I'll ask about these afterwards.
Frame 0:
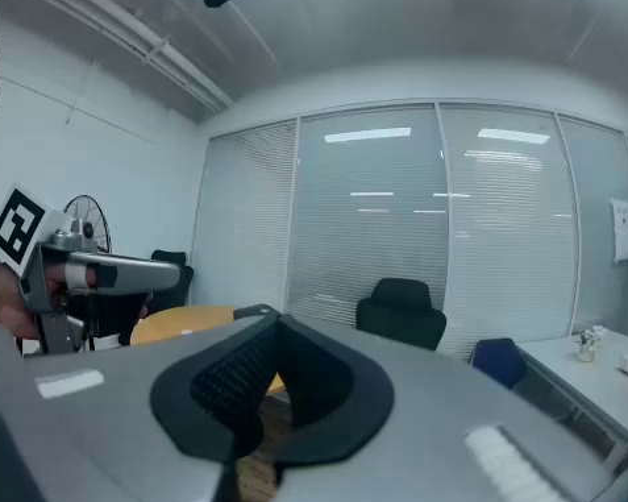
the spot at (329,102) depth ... 4.4ft
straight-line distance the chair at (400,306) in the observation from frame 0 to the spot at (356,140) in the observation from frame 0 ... 3.7ft
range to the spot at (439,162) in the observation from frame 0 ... 3.8ft
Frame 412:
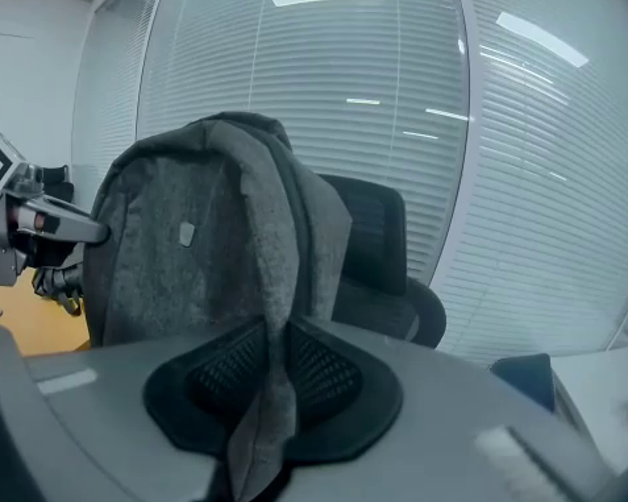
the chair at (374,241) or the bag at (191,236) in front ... The bag
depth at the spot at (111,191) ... 0.5ft
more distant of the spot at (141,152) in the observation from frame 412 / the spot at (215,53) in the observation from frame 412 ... The spot at (215,53) in the observation from frame 412
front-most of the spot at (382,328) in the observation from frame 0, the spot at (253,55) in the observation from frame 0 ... The spot at (382,328) in the observation from frame 0
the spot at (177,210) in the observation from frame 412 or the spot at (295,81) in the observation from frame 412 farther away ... The spot at (295,81) in the observation from frame 412
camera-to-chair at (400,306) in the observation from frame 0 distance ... 3.7ft
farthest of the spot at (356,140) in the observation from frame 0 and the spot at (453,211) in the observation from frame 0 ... The spot at (356,140) in the observation from frame 0
